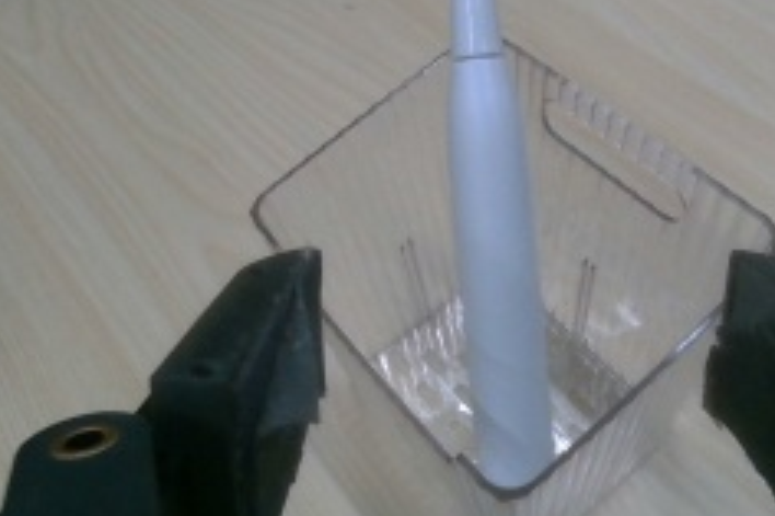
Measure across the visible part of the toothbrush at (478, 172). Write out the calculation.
True size: about 2.2 cm
Edges: (451, 175), (526, 168)
Size in pixels = sqrt((526 - 451)^2 + (175 - 168)^2) = 75 px
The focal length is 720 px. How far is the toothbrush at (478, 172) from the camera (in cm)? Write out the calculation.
Distance from the camera = focal length * true size / size in pixels = 720 * 2.2 / 75 = 21.1 cm
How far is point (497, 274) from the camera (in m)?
0.208
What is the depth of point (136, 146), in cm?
36.6
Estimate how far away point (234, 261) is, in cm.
31.9
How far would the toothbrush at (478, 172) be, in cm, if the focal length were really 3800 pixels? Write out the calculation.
Distance from the camera = focal length * true size / size in pixels = 3800 * 2.2 / 75 = 111.5 cm
